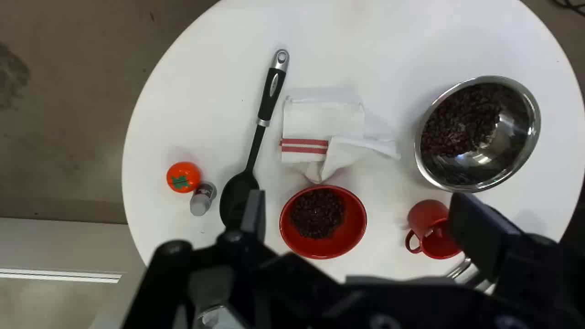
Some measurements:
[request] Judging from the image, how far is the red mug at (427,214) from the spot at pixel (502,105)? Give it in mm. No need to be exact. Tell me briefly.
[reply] roughly 210 mm
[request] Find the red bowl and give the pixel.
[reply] (352,233)
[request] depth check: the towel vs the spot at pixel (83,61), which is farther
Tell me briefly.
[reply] Looks like the spot at pixel (83,61).
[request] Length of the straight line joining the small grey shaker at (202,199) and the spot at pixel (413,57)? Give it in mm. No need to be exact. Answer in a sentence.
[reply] It comes to 428 mm.
